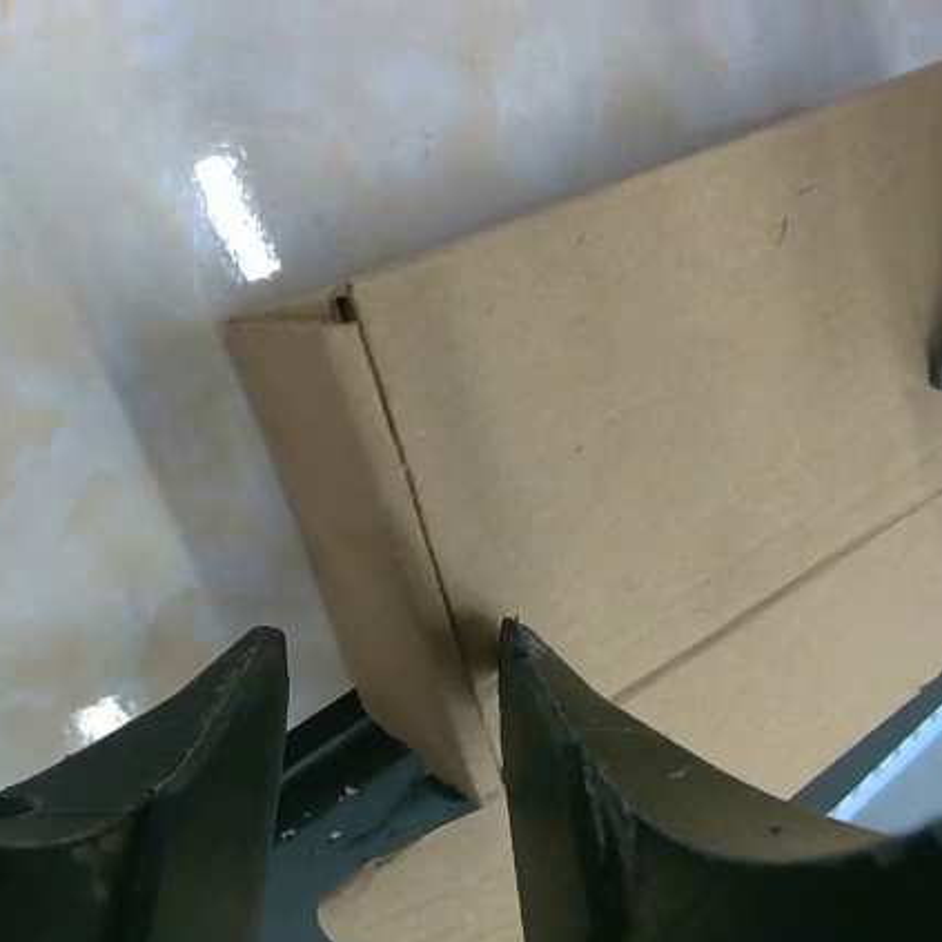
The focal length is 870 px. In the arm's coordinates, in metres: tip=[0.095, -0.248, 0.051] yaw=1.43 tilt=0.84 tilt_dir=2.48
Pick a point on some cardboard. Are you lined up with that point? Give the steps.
Cardboard: pixel (635, 422)
Where the gripper would land if lowered vertically: (383, 644)
Error right in the image ≈ 0.045 m
Error up in the image ≈ 0.038 m
Image right, in the arm's axes = (cos(yaw), sin(yaw)) = (cos(1.43), sin(1.43)) = (0.140, 0.990)
Image up, in the arm's axes = (-sin(yaw), cos(yaw)) = (-0.990, 0.140)
Move = error right * image right + error up * image up = 0.045 * (0.140, 0.990) + 0.038 * (-0.990, 0.140) = (-0.031, 0.050) m
New position = tip + move = (0.095, -0.248) + (-0.031, 0.050) = (0.064, -0.198) m
Length of the move = sqrt((-0.031)^2 + 0.050^2) = 0.059 m
Lined up (within 0.02 m)? 0.059 >= 0.02, so no
